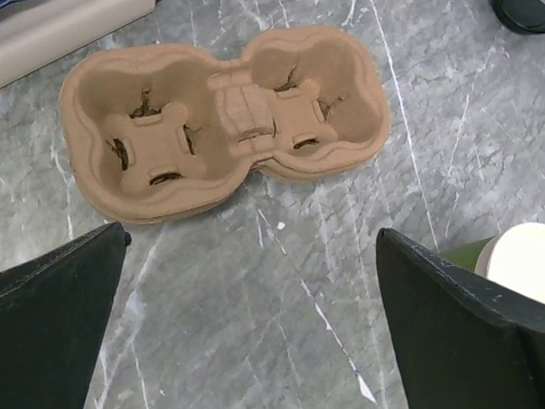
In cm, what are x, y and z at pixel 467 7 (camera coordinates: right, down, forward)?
(21.0, -21.2, 47.1)

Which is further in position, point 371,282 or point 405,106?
point 405,106

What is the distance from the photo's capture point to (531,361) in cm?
6.4

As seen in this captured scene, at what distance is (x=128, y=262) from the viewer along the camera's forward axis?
307mm

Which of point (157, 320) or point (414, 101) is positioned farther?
point (414, 101)

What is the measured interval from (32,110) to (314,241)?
0.747 ft

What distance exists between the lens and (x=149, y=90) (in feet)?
0.93

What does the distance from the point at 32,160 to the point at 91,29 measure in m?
0.10

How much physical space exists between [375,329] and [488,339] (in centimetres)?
29.6

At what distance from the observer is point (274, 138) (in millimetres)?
328

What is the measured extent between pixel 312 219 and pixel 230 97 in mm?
126

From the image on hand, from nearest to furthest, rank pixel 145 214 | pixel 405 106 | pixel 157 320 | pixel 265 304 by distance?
1. pixel 145 214
2. pixel 157 320
3. pixel 265 304
4. pixel 405 106

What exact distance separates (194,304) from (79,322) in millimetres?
205

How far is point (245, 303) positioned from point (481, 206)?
0.802 feet

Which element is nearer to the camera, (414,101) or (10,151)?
(10,151)

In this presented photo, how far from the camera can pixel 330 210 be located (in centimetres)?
36.6

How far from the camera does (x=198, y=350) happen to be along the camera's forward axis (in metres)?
0.31

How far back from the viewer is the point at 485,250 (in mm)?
283

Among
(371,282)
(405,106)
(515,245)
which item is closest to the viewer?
(515,245)

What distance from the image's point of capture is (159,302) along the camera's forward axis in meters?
0.31

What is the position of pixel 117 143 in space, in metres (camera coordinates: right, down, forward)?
(-0.103, -0.040, 0.292)

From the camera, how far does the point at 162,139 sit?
300mm

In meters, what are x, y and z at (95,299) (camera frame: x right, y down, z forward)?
(-0.050, 0.027, 0.126)
